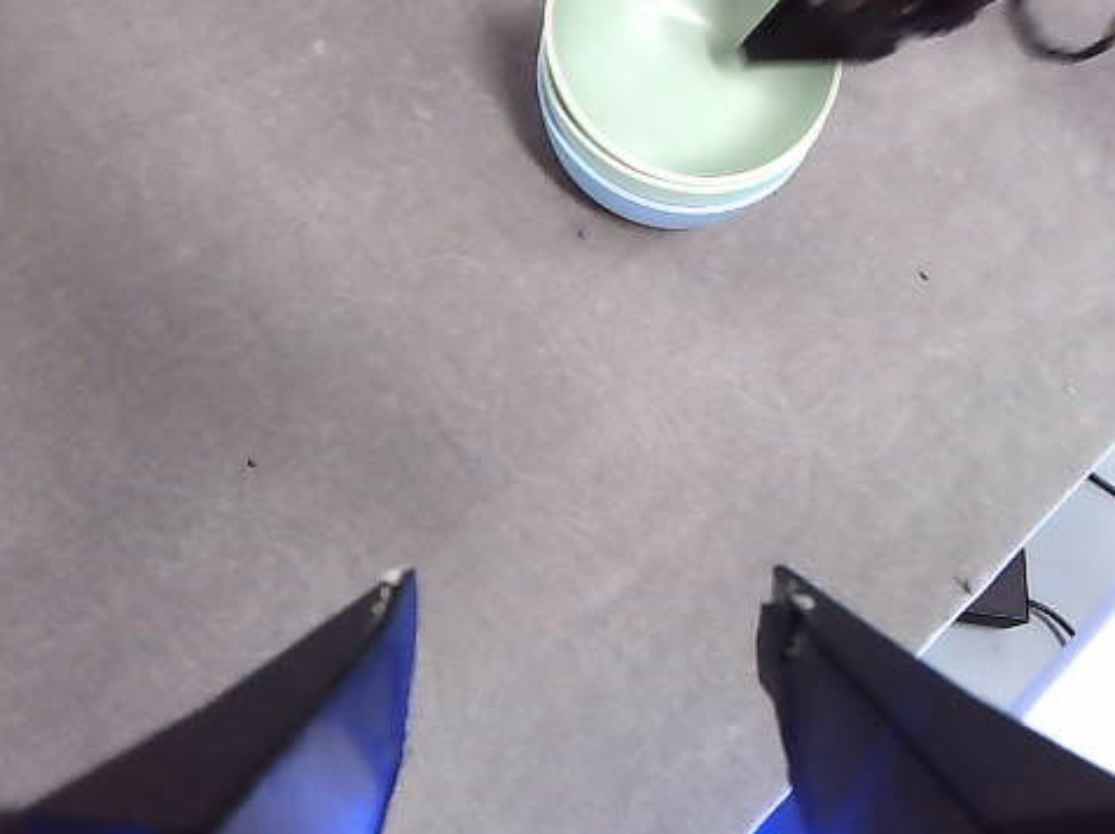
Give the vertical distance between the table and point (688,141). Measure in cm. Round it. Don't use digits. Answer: two centimetres
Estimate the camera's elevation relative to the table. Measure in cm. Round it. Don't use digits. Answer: forty-six centimetres
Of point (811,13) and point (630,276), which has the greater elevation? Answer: point (811,13)
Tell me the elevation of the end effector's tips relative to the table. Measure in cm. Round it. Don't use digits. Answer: thirty-three centimetres
